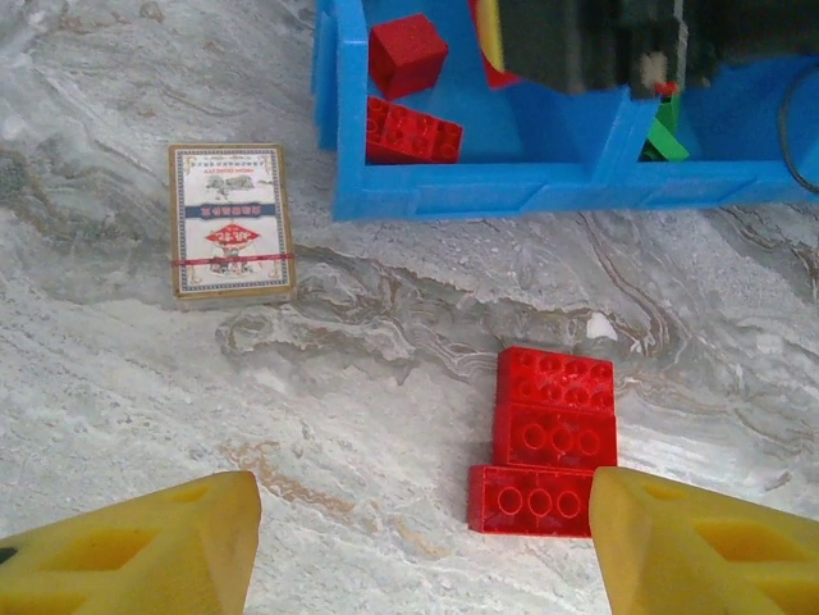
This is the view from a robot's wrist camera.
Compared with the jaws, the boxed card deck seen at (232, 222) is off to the left.
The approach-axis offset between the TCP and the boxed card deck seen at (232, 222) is 18.5 centimeters.
